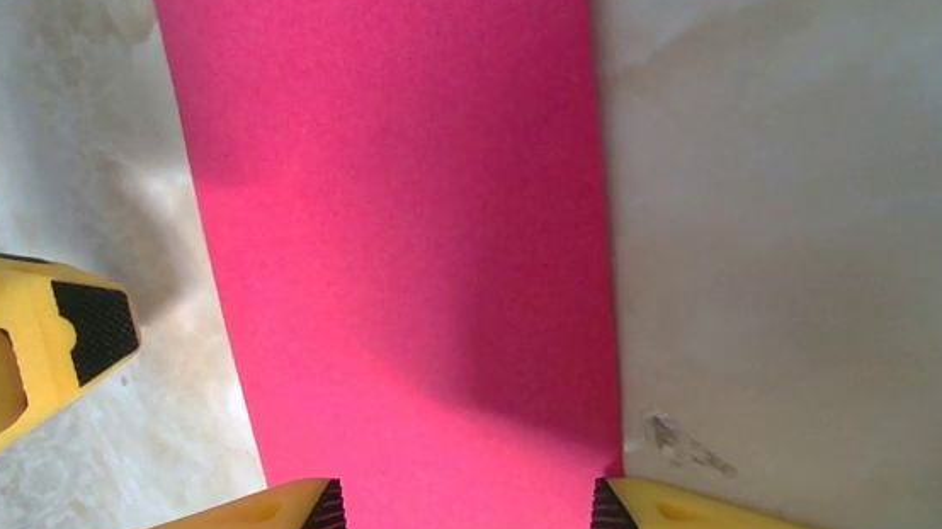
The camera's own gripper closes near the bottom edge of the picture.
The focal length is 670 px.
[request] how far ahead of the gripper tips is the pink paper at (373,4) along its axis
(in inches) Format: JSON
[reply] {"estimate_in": 1.2}
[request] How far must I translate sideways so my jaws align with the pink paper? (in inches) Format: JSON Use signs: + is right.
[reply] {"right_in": -0.5}
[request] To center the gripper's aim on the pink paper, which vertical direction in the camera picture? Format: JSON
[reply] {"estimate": "up"}
